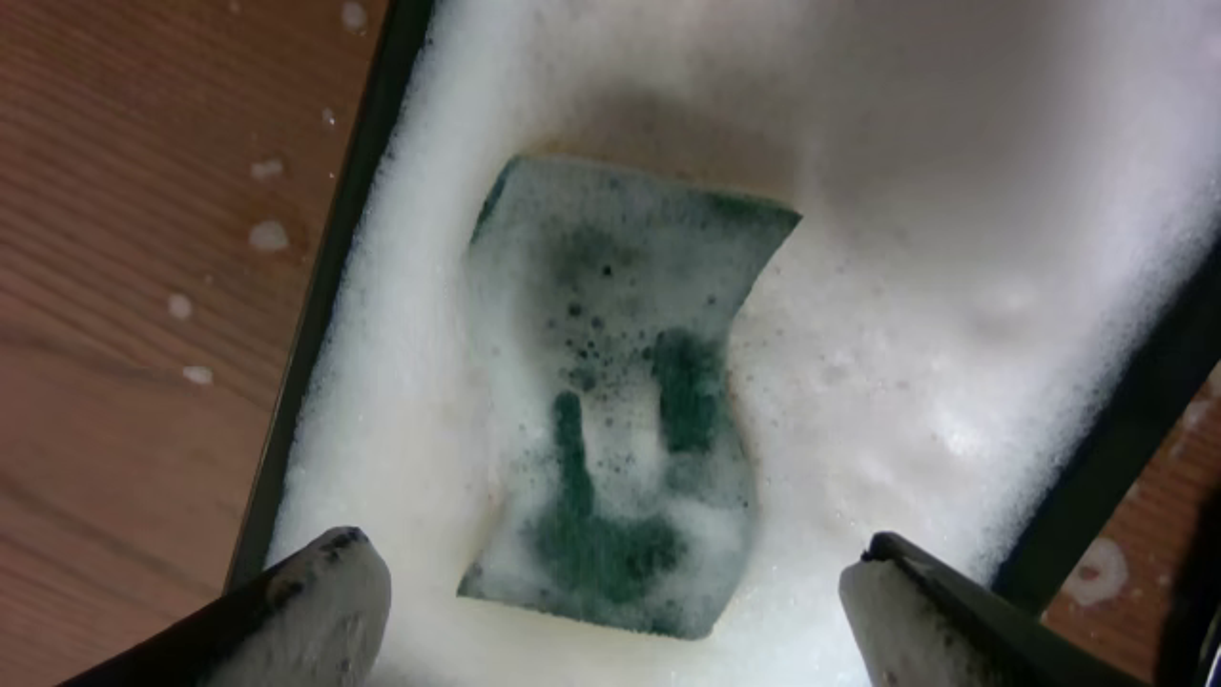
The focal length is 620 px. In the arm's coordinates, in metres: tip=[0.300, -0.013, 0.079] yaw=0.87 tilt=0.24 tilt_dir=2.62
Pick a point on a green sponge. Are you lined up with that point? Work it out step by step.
Green sponge: at (620, 399)
Going straight down, the gripper lands at: (623, 417)
Error right in the picture ≈ 0.000 m
Error up in the picture ≈ 0.005 m
Picture right, in the arm's axes = (cos(yaw), sin(yaw)) = (cos(0.87), sin(0.87)) = (0.645, 0.764)
Picture up, in the arm's axes = (-sin(yaw), cos(yaw)) = (-0.764, 0.645)
Move = error right * picture right + error up * picture up = 0.000 * (0.645, 0.764) + 0.005 * (-0.764, 0.645) = (-0.004, 0.003) m
Target = tip + move = (0.300, -0.013) + (-0.004, 0.003) = (0.296, -0.010) m
Length of the move = sqrt((-0.004)^2 + 0.003^2) = 0.005 m
Lined up (within 0.02 m)? 0.005 < 0.02, so yes
